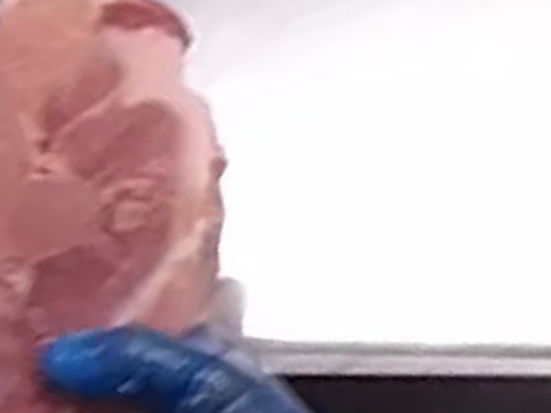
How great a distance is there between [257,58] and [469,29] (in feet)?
0.355

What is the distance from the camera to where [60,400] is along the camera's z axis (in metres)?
0.459

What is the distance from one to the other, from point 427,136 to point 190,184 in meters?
0.223

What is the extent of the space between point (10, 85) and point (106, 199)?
0.051 meters

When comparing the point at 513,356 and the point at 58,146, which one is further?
the point at 513,356

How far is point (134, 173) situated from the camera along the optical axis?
0.478m

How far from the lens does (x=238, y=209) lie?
0.672 meters

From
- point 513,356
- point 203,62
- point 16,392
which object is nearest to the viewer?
point 16,392

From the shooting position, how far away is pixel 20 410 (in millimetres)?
454

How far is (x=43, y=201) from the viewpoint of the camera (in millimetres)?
463

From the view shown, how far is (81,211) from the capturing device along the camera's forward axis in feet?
1.535

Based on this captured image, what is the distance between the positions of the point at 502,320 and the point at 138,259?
0.260 meters

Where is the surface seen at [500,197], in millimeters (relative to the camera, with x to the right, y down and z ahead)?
(113, -4, 676)

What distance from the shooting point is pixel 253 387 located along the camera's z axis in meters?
0.461

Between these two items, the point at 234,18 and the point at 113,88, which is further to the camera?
the point at 234,18

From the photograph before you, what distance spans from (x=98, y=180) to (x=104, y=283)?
37mm

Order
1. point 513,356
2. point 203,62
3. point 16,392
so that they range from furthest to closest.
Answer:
1. point 203,62
2. point 513,356
3. point 16,392

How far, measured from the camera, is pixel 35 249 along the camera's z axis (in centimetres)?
46.2

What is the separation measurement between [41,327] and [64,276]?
20 millimetres

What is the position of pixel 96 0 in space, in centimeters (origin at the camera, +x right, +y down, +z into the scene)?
(-6.3, -7.3, 47.8)

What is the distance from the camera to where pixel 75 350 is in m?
0.451

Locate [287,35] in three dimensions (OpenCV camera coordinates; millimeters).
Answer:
(6, -85, 672)
